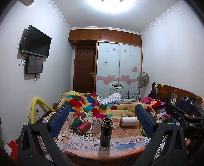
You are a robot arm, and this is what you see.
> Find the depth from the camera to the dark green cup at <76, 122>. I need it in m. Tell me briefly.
Close to 0.53 m.
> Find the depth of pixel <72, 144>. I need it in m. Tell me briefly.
Close to 0.36 m.
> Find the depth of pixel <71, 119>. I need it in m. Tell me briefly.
Close to 0.76 m.
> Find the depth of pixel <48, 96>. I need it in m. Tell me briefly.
Close to 1.51 m.
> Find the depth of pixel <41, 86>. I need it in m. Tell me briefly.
Close to 1.23 m.
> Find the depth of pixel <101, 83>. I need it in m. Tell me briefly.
Close to 2.53 m.
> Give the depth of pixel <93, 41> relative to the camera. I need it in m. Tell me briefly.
Approximately 2.47 m.
